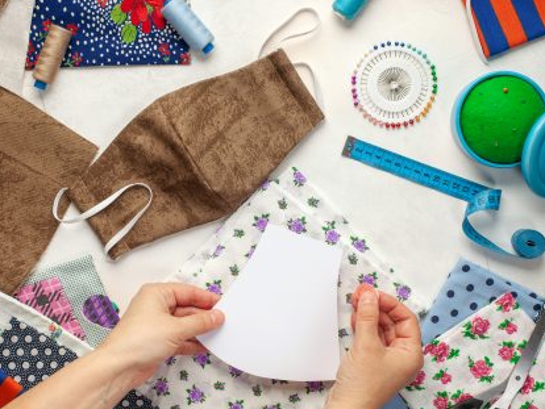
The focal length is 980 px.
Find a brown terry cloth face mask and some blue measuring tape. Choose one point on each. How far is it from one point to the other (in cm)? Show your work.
Brown terry cloth face mask: at (195, 153), depth ≈ 77.9 cm
Blue measuring tape: at (452, 188), depth ≈ 80.1 cm
Offset across the image ≈ 21.0 cm
Depth offset = 80.1 - 77.9 = 2.2 cm
Straight-line distance = √(offset across the image² + depth offset²) = √(21.0² + 2.2²) = 21.1 cm
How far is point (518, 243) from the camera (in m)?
0.788
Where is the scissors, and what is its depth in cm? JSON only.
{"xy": [493, 404], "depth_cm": 76.7}
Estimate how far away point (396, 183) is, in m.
0.804
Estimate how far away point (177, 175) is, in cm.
78.9
